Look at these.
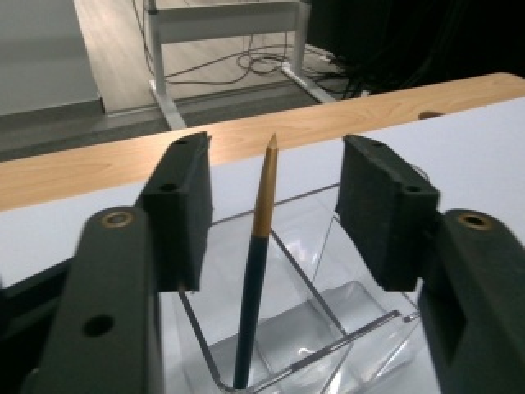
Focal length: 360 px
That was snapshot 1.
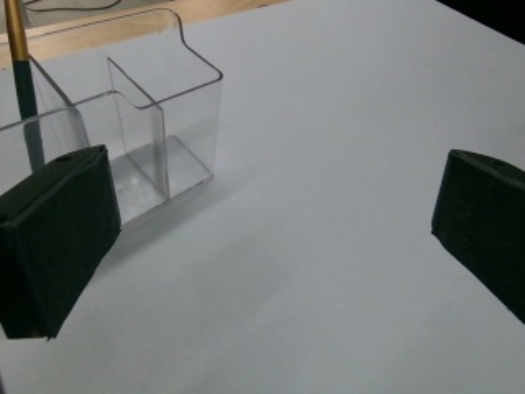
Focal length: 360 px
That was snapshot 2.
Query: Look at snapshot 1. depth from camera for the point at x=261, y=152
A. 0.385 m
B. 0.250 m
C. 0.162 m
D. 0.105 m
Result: A.
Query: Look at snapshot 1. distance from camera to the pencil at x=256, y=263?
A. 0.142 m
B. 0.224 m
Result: A.
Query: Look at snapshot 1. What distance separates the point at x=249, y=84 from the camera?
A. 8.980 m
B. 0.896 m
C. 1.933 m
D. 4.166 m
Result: C.
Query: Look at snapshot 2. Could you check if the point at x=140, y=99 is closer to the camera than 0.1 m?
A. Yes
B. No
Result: B.
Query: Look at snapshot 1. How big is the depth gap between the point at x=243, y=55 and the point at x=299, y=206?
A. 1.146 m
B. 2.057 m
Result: B.
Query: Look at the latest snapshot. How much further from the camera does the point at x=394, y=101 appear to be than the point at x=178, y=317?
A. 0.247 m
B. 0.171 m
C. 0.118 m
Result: B.
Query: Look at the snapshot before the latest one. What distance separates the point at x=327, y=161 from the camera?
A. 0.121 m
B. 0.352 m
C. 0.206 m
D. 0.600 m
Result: B.
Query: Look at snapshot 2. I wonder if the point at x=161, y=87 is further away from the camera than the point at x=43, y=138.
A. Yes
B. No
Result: A.
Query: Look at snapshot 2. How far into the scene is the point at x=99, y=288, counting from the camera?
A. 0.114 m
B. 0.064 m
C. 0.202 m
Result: C.
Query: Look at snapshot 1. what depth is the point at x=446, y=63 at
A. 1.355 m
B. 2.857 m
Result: A.
